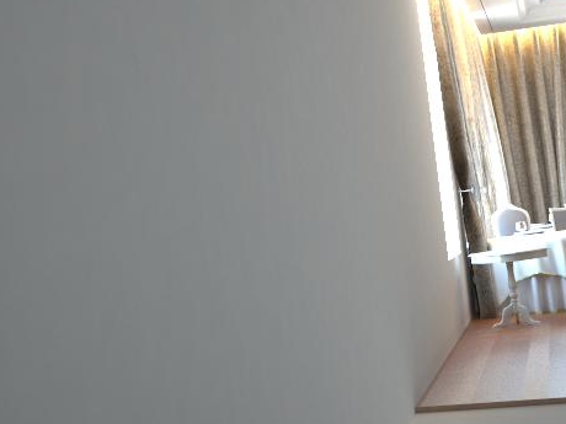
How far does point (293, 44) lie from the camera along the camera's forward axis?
198 inches

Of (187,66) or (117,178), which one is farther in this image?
(187,66)

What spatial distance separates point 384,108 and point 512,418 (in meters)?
2.27

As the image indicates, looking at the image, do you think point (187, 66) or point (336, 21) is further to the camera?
point (336, 21)

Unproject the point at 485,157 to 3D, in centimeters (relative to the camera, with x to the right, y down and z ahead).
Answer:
(276, -74, 1490)

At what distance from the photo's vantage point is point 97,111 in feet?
9.01

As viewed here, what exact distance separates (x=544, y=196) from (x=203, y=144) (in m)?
15.4

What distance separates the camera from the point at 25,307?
89.8 inches

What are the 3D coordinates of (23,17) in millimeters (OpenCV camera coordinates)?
(-576, -431, 2396)

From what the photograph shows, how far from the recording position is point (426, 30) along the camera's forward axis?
39.8 ft

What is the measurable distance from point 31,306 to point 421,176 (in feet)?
23.9

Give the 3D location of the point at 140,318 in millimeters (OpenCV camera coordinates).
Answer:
(-373, 279, 2891)

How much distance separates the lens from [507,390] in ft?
25.2

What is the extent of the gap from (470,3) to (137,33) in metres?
12.6

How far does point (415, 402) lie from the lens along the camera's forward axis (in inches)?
294

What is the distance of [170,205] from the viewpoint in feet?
10.5

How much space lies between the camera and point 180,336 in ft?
10.4

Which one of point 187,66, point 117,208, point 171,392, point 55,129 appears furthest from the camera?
point 187,66

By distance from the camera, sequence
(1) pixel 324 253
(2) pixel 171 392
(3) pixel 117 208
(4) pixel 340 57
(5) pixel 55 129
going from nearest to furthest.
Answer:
1. (5) pixel 55 129
2. (3) pixel 117 208
3. (2) pixel 171 392
4. (1) pixel 324 253
5. (4) pixel 340 57

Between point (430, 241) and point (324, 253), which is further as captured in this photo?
point (430, 241)

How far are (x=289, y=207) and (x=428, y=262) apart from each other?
15.4 feet

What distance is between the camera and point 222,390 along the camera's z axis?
11.4 ft

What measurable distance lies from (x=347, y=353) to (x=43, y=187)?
325 cm
